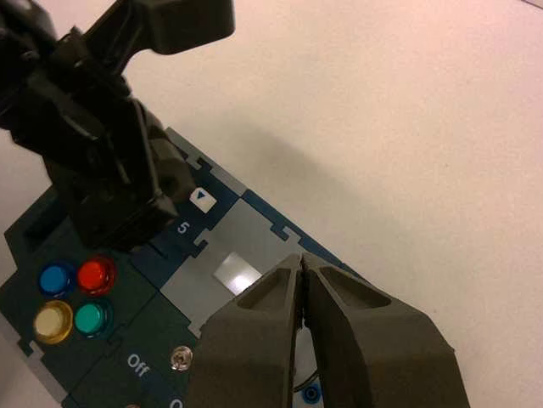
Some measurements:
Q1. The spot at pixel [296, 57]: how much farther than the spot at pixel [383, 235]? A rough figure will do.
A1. 8 cm.

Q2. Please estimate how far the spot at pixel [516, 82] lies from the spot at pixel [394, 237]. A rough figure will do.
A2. 23 cm.

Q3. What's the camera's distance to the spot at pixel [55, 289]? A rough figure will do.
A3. 29 cm.

